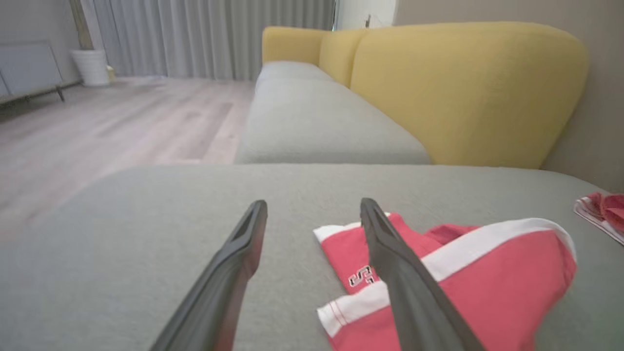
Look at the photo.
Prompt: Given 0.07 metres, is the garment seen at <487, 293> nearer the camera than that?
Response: no

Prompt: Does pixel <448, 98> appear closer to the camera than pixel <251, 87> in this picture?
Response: yes

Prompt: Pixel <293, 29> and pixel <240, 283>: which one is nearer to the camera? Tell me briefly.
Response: It's pixel <240, 283>.

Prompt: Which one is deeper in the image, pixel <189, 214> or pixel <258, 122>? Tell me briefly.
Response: That would be pixel <258, 122>.

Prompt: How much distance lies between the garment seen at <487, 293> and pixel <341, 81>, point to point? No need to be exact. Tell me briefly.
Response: Roughly 1.74 metres.

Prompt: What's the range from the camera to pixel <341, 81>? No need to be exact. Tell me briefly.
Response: Pixel <341, 81> sits about 1.70 metres away.

